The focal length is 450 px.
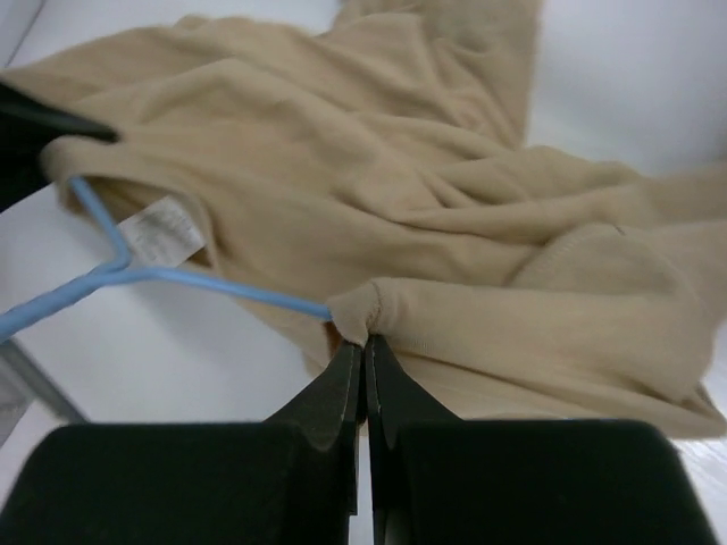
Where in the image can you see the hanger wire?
(205,277)

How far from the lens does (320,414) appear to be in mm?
80

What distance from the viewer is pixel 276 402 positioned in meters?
0.290

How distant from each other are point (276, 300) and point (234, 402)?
0.523 ft

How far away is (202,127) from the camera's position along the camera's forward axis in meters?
0.248

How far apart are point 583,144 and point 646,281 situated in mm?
103

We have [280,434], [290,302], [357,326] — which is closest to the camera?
[280,434]

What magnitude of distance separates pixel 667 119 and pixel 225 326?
0.985 feet

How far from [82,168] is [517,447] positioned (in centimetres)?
21.1

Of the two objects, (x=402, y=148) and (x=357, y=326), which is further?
(x=402, y=148)

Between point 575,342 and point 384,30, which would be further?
point 384,30

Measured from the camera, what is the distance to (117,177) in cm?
20.3

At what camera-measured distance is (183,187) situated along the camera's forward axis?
21.5 cm

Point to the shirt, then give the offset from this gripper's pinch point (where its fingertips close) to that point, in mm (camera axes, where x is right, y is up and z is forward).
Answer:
(454, 204), offset (46, 59, 83)

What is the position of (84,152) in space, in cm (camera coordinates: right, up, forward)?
(-12.3, 5.4, 18.9)

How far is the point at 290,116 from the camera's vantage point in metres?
0.244

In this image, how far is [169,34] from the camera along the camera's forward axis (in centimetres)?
27.0

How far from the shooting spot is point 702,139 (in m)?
0.249

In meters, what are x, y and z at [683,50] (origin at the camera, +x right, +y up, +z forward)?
(0.180, 0.132, 0.256)
